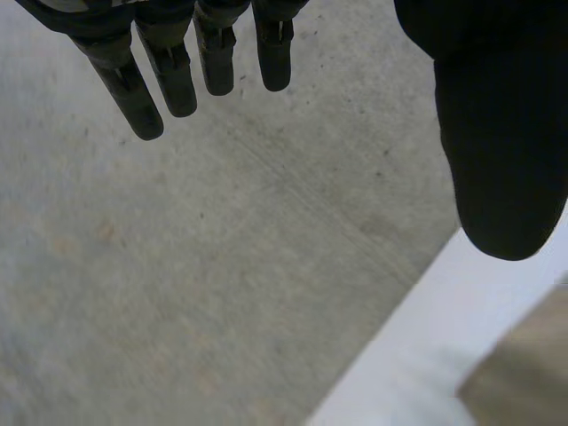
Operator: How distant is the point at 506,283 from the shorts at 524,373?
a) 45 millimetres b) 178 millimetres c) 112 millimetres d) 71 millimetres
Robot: c)
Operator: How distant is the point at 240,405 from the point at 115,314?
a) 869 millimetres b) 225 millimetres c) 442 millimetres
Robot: b)
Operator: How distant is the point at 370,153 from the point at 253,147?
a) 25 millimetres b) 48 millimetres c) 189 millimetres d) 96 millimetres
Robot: c)
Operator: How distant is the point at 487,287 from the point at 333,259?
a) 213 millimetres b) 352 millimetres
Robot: a)
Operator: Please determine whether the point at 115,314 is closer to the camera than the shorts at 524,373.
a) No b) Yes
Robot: a)
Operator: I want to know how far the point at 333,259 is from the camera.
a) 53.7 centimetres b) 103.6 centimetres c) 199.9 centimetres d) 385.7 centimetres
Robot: a)
